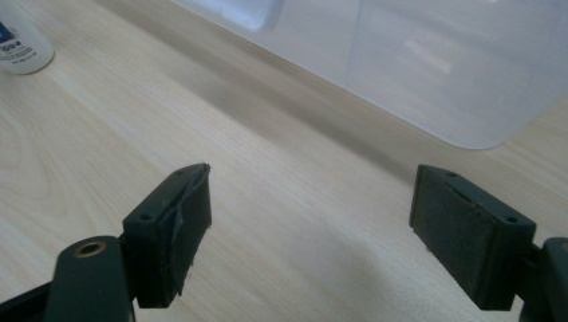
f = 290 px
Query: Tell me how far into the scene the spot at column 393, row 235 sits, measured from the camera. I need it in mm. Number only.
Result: 136
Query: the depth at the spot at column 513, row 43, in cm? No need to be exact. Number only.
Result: 20
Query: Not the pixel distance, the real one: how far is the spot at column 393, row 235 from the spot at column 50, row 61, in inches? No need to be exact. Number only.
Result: 10
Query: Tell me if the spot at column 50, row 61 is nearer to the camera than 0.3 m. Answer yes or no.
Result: Yes
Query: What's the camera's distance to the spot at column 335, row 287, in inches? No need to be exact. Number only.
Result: 5
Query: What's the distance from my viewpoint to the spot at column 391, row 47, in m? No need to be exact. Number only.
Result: 0.20
